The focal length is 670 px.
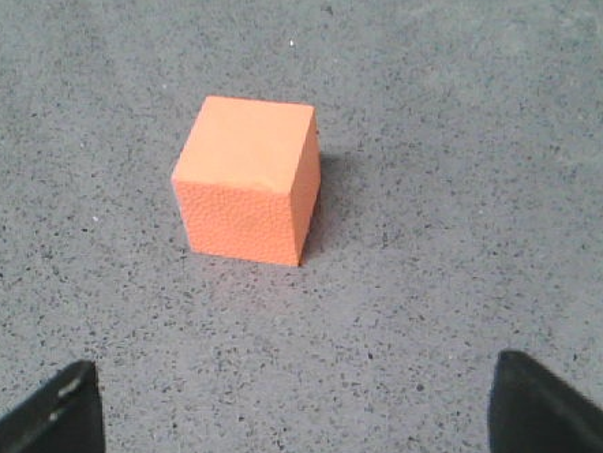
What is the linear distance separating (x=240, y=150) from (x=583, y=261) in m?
0.183

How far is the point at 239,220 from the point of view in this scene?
0.334m

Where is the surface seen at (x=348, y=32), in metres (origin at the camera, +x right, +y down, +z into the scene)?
(0.034, -0.139, 0.480)

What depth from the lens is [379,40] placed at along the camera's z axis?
0.472 meters

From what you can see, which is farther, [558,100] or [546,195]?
[558,100]

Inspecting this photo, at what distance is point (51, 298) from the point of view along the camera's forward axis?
0.354m

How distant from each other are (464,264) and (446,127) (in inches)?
4.04

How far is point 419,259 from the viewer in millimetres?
354

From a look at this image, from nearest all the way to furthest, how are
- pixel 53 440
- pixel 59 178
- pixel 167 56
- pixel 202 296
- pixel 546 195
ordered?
pixel 53 440 → pixel 202 296 → pixel 546 195 → pixel 59 178 → pixel 167 56

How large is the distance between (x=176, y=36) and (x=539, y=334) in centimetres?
32.6

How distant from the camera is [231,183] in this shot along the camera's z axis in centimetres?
31.6

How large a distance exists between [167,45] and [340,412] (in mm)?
302

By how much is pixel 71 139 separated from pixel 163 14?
13.8 centimetres

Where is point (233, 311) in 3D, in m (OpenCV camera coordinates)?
(-0.034, 0.043, 0.342)

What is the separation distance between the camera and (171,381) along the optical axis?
32.0 cm

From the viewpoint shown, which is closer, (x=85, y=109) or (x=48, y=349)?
(x=48, y=349)

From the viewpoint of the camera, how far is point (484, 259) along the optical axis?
0.351m

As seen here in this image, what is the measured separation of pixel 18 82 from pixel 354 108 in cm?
23.5

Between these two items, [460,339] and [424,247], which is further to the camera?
[424,247]

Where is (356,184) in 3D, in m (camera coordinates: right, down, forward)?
(0.032, -0.024, 0.390)

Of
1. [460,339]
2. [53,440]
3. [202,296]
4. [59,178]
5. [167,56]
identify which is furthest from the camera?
[167,56]

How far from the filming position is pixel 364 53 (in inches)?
18.25

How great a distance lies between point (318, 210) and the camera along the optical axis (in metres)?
0.379
